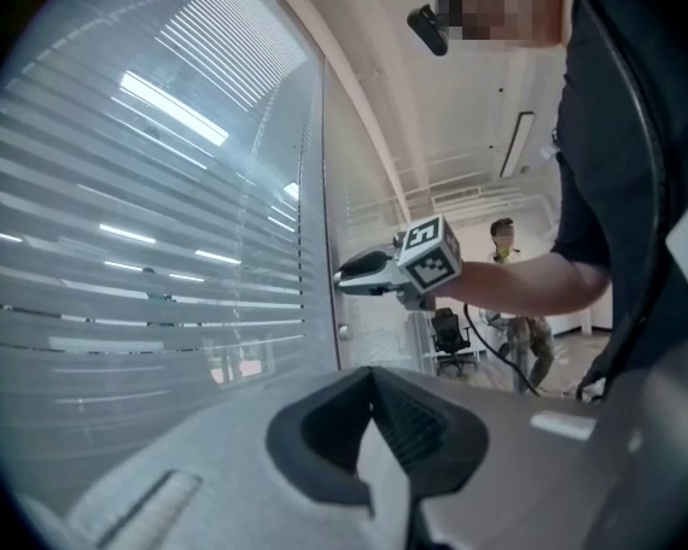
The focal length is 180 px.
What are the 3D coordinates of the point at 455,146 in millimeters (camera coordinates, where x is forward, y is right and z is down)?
(2100, 1614, -1937)

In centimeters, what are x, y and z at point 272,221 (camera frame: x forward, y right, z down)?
(26.3, -10.8, -8.1)

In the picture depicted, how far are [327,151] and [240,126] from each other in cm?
30.8

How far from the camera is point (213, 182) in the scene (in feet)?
0.591

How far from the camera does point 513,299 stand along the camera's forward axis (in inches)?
8.20

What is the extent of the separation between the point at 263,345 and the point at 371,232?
1.940ft

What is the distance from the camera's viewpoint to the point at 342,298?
33.4cm

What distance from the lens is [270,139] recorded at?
0.283 m

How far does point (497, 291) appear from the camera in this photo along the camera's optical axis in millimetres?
217

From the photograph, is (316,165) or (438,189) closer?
(316,165)

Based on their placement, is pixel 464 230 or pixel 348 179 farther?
pixel 464 230

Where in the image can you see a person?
(518, 333)

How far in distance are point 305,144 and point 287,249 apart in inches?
11.41

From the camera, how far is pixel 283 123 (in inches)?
12.53

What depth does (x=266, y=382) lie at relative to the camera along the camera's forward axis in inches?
7.47

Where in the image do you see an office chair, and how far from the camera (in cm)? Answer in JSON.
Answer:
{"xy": [448, 331], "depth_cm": 258.4}

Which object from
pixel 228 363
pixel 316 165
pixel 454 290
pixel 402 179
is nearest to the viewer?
pixel 228 363

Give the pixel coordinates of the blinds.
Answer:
(127, 251)

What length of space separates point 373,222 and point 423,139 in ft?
7.646

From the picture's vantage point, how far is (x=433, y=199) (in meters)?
3.016
